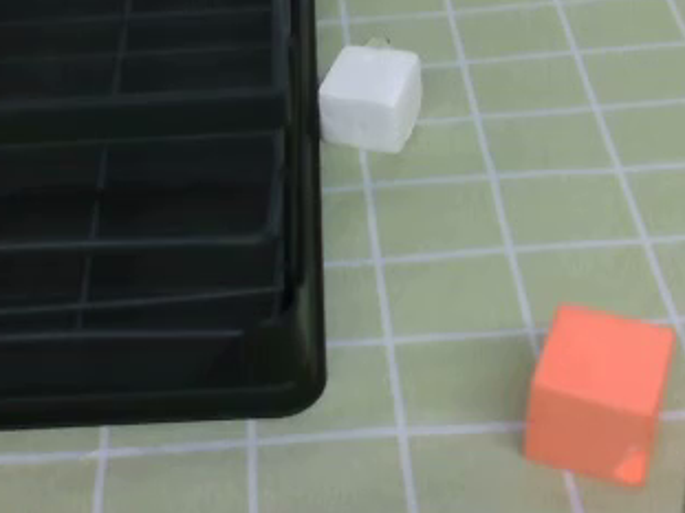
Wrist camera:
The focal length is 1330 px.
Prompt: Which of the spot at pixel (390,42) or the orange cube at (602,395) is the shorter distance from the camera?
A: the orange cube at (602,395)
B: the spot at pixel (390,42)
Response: A: the orange cube at (602,395)

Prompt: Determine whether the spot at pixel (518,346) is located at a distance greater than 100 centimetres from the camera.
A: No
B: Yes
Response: A: No

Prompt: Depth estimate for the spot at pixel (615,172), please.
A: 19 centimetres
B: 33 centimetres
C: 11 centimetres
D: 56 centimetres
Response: D: 56 centimetres

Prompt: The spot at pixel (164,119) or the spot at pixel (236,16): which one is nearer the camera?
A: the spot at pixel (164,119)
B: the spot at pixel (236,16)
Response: A: the spot at pixel (164,119)

